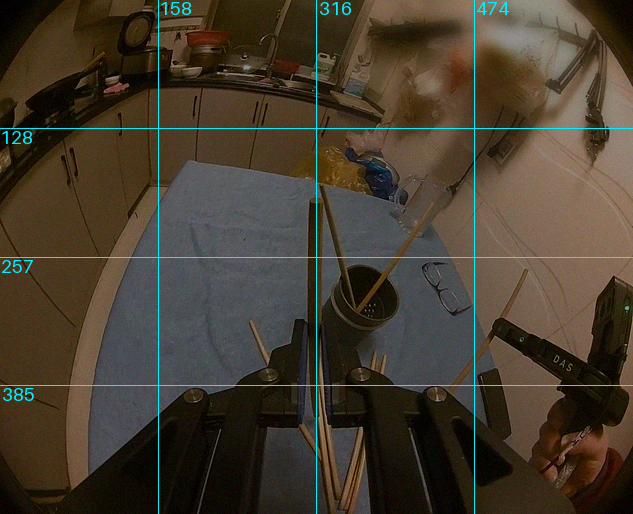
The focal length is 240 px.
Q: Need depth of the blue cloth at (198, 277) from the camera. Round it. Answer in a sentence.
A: Measured from the camera, the blue cloth at (198, 277) is 0.33 m away.
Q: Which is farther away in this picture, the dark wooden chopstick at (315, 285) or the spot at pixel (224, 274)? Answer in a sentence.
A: Ranking the dark wooden chopstick at (315, 285) and the spot at pixel (224, 274) by depth, the farther comes out as the spot at pixel (224, 274).
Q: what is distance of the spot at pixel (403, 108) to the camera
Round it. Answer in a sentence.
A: From where the picture was taken, the spot at pixel (403, 108) is about 0.93 m away.
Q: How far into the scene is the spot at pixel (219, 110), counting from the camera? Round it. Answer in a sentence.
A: From the viewpoint of this photo, the spot at pixel (219, 110) is 1.12 m away.
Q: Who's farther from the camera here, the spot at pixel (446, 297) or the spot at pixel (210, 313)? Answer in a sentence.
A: Between the spot at pixel (210, 313) and the spot at pixel (446, 297), the one that lies farther from the camera is the spot at pixel (446, 297).
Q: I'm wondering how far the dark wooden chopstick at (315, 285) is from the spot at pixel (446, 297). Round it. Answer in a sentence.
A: Between the spot at pixel (446, 297) and the dark wooden chopstick at (315, 285), the distance is 0.48 m.
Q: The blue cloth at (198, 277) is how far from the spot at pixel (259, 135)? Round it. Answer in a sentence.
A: The blue cloth at (198, 277) lies at a distance from the spot at pixel (259, 135) of about 1.25 m.
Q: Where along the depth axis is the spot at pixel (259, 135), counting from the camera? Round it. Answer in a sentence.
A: The camera is separated from the spot at pixel (259, 135) by 1.29 m.
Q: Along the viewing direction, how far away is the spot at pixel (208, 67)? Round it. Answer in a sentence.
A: The camera is separated from the spot at pixel (208, 67) by 1.09 m.
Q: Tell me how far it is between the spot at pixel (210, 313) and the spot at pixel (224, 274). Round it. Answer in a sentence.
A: A string stretched from the spot at pixel (210, 313) to the spot at pixel (224, 274) would measure 0.07 m.
